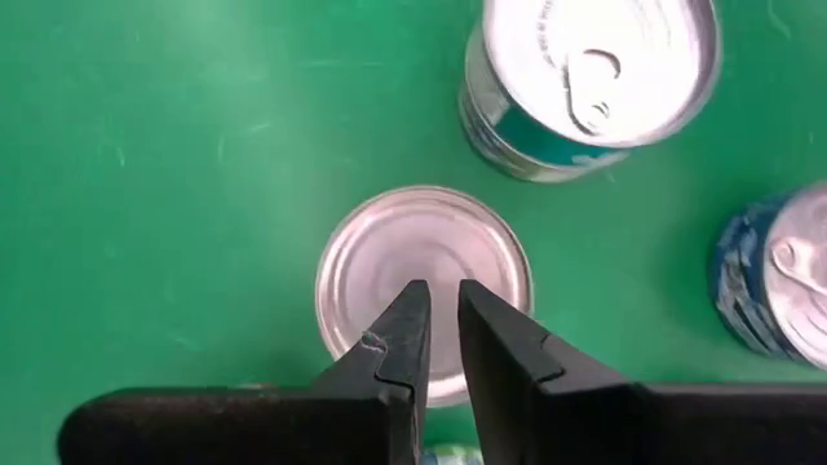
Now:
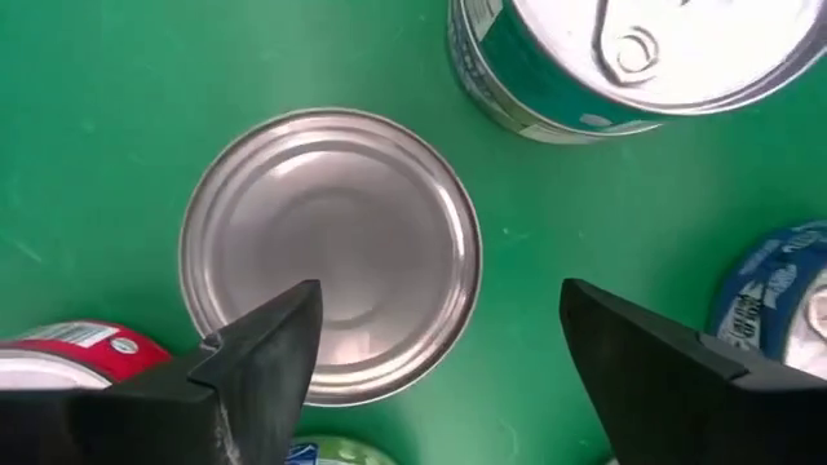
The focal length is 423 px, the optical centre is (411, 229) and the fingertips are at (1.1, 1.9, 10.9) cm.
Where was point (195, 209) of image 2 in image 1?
[323, 273]
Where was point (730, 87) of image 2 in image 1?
[664, 120]
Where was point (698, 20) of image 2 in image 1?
[629, 83]
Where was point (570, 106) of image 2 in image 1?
[564, 154]
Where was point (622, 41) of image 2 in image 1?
[588, 110]
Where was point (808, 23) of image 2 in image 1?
[696, 72]
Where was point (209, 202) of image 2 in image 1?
[331, 266]
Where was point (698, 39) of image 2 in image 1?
[634, 97]
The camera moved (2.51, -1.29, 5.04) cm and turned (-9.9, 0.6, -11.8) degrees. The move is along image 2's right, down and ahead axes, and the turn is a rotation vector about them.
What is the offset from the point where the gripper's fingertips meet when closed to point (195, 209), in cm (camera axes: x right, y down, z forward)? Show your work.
In image 1: (323, 273)
Lens distortion: small
Corrected for the turn = (323, 273) rotated by (9.9, -0.6, 11.8) degrees = (319, 181)
Shift in x = 319 - 195 = 124 px
Pixels from centre = 319 - 411 = -92 px
Depth = (focal length * move right - pixels from centre * move ahead) / shift = (423 * 2.51 - (-92) * 5.04) / 124 = (1061.73 - (-463.68)) / 124 = 1525.41 / 124 = 12.3 cm
Right of the camera = (x - centre x) * depth / focal length = (195 - 411) * 12.3 / 423 = -6.3 cm
Down from the camera = (y - centre y) * depth / focal length = (209 - 229) * 12.3 / 423 = -0.6 cm
Offset = (right, down, depth) - fingertips = (-6.3, -0.6, 12.3) - (1.1, 1.9, 10.9) = (-7.4, -2.5, 1.4) cm
Is that point where the fingertips would close? no
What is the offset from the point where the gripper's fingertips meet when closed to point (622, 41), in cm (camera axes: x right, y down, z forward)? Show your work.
In image 1: (588, 110)
Lens distortion: small
Corrected for the turn = (588, 110) rotated by (9.9, -0.6, 11.8) degrees = (622, 69)
Shift in y = 69 - 41 = 28 px
Pixels from centre = 69 - 229 = -160 px
Depth = (focal length * move down - pixels from centre * move ahead) / shift = (423 * (-1.29) - (-160) * 5.04) / 28 = (-545.67 - (-806.4)) / 28 = 260.73 / 28 = 9.3 cm
Right of the camera = (x - centre x) * depth / focal length = (622 - 411) * 9.3 / 423 = 4.6 cm
Down from the camera = (y - centre y) * depth / focal length = (41 - 229) * 9.3 / 423 = -4.1 cm
Offset = (right, down, depth) - fingertips = (4.6, -4.1, 9.3) - (1.1, 1.9, 10.9) = (3.5, -6.0, -1.6) cm
Is that point where the fingertips would close? no
